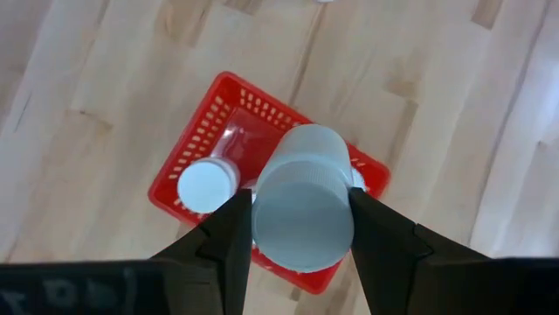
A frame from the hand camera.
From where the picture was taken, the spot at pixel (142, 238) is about twenty-six centimetres away.
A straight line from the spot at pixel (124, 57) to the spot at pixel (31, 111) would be nine centimetres long.
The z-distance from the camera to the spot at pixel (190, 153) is twenty-two centimetres.
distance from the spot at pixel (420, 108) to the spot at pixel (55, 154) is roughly thirty-four centimetres
